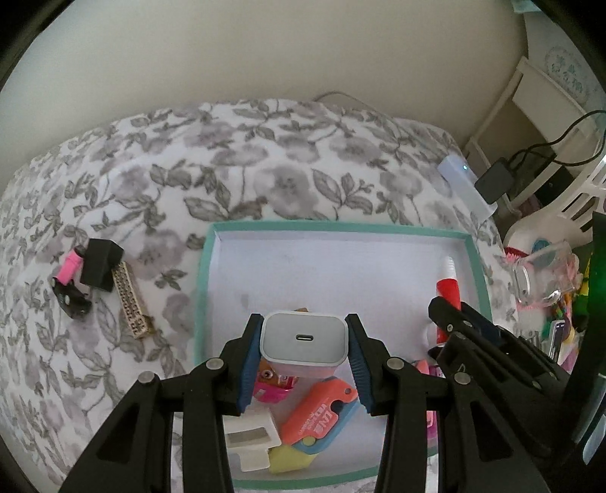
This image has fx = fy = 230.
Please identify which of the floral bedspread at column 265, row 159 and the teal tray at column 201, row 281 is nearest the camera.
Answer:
The teal tray, I think.
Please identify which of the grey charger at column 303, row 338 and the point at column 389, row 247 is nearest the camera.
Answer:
The grey charger at column 303, row 338, I think.
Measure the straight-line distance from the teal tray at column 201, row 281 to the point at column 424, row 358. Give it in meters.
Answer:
Somewhere around 0.221 meters.
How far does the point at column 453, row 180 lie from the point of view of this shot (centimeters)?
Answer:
It's 29.3 centimeters away.
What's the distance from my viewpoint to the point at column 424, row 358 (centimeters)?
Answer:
Estimated at 19.6 centimeters.
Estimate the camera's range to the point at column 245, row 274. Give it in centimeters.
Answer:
Close to 21.0 centimeters.
